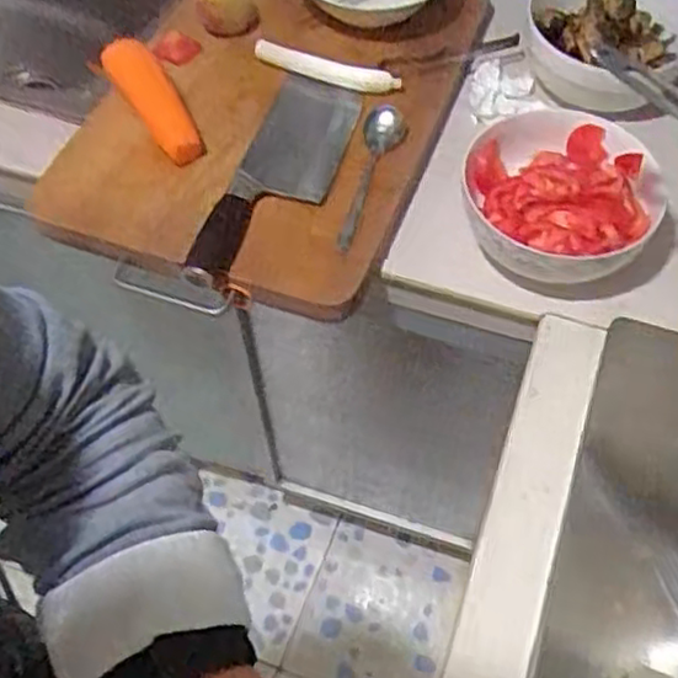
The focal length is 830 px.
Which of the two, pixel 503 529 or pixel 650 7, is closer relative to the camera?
pixel 503 529

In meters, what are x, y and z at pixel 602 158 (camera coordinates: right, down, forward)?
(0.244, -0.167, 0.744)

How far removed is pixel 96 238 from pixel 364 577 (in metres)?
0.843

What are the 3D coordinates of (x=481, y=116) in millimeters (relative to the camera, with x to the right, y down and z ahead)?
(150, -233, 850)

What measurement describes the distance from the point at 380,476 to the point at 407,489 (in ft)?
0.142

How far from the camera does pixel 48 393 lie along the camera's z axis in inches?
14.32

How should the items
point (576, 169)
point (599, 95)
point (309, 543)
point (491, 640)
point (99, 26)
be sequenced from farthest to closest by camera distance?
point (309, 543) → point (99, 26) → point (599, 95) → point (576, 169) → point (491, 640)

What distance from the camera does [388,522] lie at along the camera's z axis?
1306mm

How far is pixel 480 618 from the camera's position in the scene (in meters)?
0.585

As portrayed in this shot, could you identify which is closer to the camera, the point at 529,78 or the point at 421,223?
the point at 421,223

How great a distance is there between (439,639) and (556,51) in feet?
3.006

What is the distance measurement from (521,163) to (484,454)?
1.365ft

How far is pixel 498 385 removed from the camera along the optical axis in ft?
2.835

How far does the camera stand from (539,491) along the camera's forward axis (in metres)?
0.628

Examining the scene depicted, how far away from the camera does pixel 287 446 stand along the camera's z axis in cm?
123.9

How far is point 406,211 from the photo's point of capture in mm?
766

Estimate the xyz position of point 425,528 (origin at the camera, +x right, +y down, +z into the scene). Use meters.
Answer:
(0.135, 0.294, 1.281)

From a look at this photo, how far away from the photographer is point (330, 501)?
4.319ft

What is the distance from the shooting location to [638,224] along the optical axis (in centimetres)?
69.1

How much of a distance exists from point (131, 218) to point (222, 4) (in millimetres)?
303

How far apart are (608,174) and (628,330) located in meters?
0.144

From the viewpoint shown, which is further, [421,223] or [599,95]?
[599,95]

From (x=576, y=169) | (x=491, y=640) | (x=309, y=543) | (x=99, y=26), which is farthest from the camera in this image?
(x=309, y=543)
